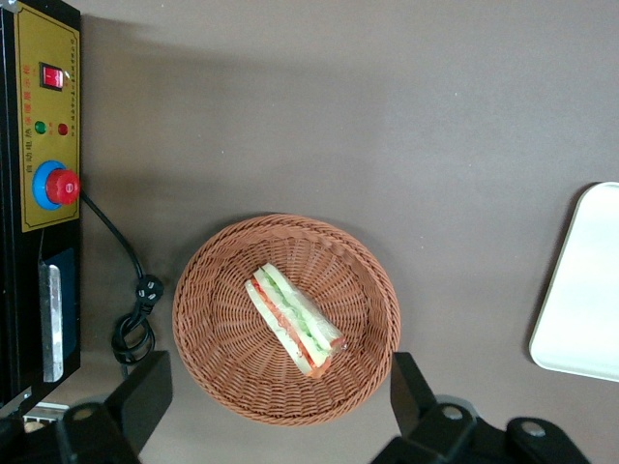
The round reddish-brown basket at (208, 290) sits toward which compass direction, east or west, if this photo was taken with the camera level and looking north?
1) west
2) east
1
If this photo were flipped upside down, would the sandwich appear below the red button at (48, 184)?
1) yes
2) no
2
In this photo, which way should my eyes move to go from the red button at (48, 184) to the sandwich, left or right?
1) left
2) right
2
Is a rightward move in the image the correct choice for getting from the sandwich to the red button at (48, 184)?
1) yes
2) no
2
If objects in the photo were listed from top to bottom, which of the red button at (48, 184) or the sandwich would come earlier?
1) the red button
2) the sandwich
1
